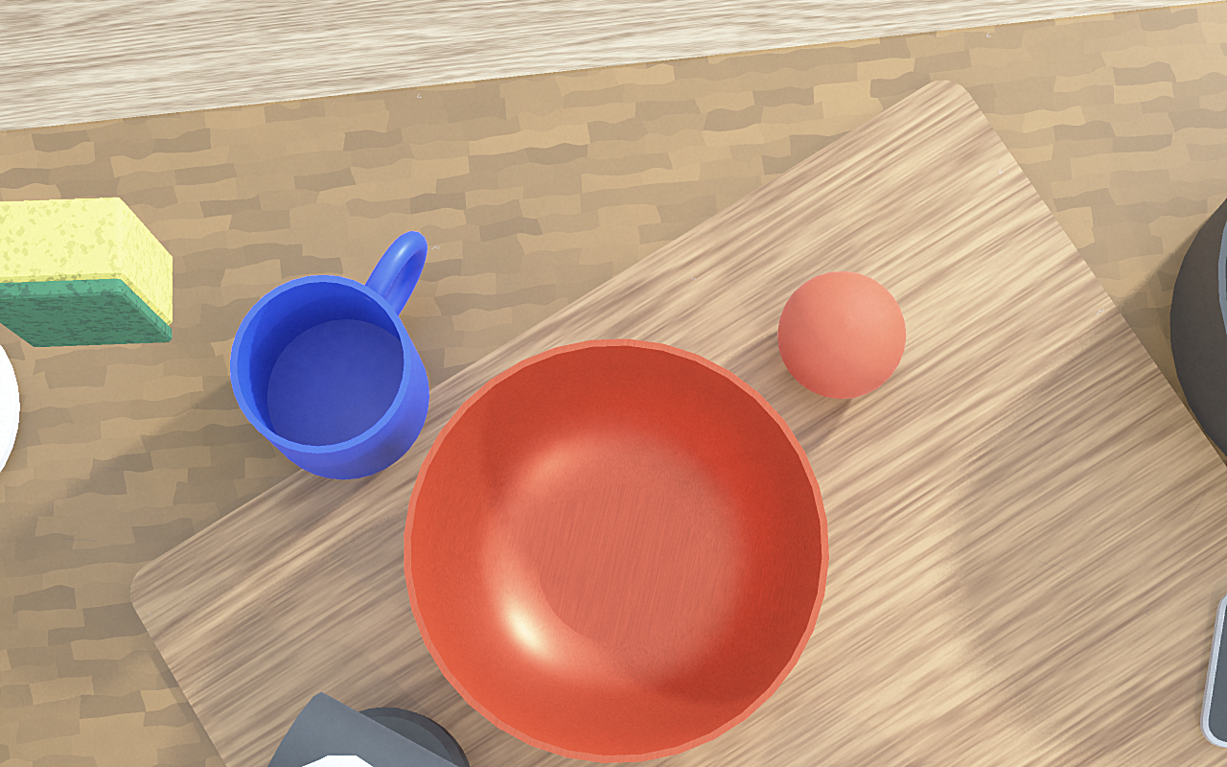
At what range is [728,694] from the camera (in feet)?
3.04

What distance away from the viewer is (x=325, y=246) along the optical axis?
100.8 cm

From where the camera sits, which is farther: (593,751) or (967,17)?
(967,17)

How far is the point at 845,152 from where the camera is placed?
1.01m

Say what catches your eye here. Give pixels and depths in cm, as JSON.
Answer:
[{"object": "sponge", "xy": [82, 274], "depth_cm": 78.4}, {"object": "mug", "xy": [335, 367], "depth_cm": 99.0}]

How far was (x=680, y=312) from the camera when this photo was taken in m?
1.00

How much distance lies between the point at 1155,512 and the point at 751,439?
190 mm

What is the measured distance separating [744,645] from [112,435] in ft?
0.99

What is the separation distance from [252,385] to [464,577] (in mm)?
125

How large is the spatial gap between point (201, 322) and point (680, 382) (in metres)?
0.23

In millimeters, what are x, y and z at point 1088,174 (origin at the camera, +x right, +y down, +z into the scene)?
(221, -97, 1009)

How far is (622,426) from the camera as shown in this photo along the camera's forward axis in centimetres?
97.1

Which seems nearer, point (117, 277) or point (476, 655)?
point (117, 277)

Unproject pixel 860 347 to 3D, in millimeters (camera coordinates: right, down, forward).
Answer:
(106, -16, 938)

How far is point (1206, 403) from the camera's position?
96.2 centimetres

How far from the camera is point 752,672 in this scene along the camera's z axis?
3.041 ft

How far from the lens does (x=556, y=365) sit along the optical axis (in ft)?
3.06

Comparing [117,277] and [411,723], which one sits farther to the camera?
[411,723]
